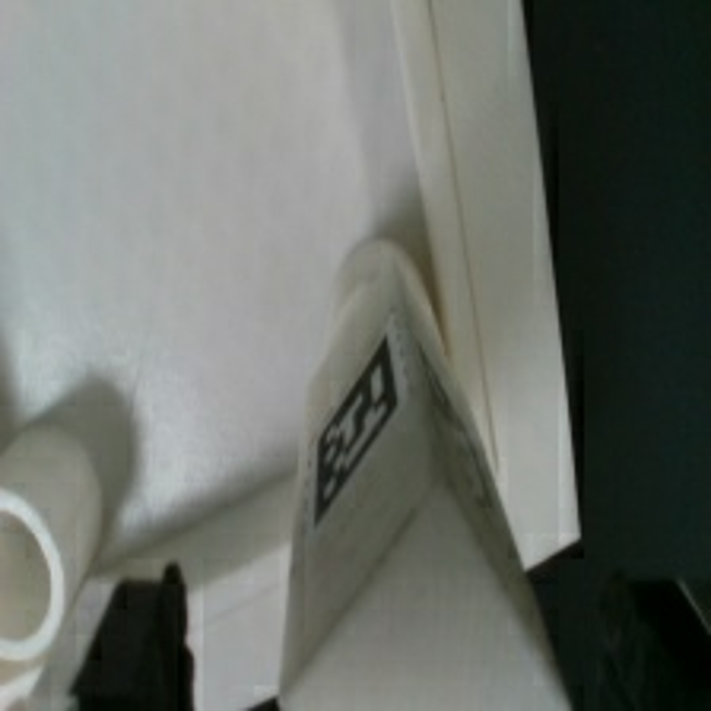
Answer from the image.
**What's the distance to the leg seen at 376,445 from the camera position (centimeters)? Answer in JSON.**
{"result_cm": 8.5}

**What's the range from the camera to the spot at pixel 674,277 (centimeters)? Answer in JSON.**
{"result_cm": 16.1}

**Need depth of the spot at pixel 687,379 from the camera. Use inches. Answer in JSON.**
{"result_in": 6.6}

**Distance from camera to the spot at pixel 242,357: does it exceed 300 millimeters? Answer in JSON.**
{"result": false}

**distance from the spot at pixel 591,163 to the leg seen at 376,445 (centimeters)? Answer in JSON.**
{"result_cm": 10.5}

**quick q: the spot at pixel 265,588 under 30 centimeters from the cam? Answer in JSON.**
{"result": true}

